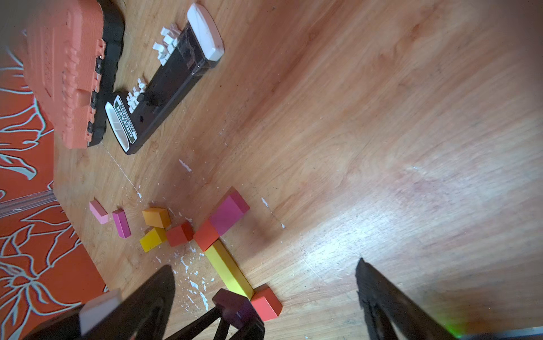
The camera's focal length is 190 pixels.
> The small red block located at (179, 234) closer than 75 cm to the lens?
Yes
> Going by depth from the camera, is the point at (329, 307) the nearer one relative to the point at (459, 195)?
No
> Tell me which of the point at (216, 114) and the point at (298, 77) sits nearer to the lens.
Weighing the point at (216, 114) against the point at (298, 77) for camera distance, the nearer is the point at (298, 77).
